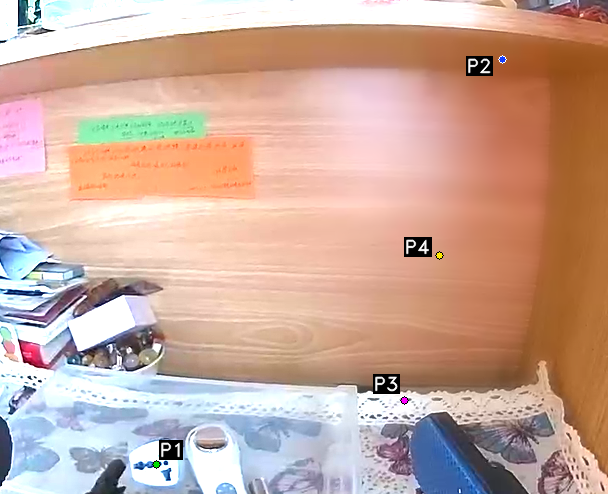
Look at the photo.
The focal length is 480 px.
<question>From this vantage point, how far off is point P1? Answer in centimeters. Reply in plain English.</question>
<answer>Depth: 31.8 centimeters.</answer>
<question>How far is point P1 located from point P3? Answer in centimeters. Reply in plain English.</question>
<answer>My estimate is 24.4 centimeters.</answer>
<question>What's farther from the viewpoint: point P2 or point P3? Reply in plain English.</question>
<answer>Looks like point P3.</answer>
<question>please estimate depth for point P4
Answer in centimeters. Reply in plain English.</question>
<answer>Roughly 49.1 centimeters.</answer>
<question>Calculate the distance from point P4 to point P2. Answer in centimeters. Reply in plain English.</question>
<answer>Best guess: 21.7 centimeters.</answer>
